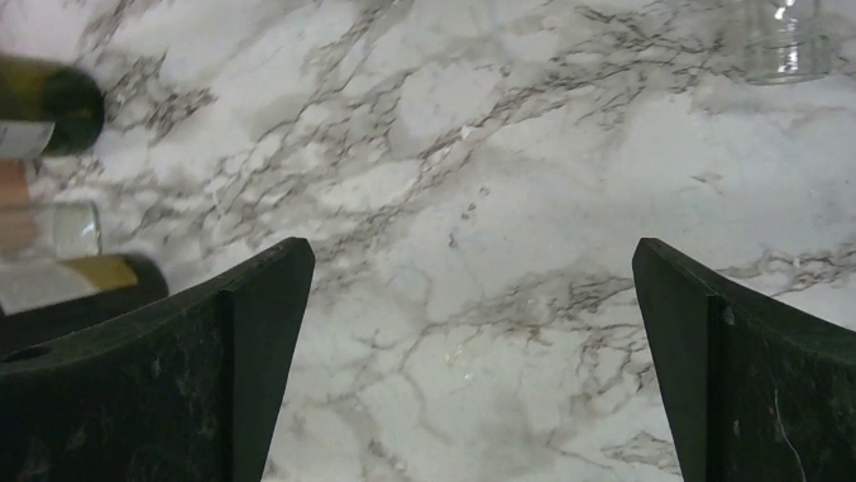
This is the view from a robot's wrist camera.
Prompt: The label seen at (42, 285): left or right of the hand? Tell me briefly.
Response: Left, judging by the image.

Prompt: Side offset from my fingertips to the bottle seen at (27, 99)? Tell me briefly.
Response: For the bottle seen at (27, 99): 0.306 m to the left.

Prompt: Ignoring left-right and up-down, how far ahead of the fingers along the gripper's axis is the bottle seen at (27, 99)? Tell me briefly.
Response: The bottle seen at (27, 99) is 0.195 m ahead.

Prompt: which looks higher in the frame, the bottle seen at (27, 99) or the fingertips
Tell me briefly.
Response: The bottle seen at (27, 99) is higher in the frame.

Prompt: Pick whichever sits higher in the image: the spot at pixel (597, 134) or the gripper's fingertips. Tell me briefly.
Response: In the image, the spot at pixel (597, 134) appears higher than the gripper's fingertips.

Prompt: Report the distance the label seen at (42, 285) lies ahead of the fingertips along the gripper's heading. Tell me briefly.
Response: Still 0.083 m.

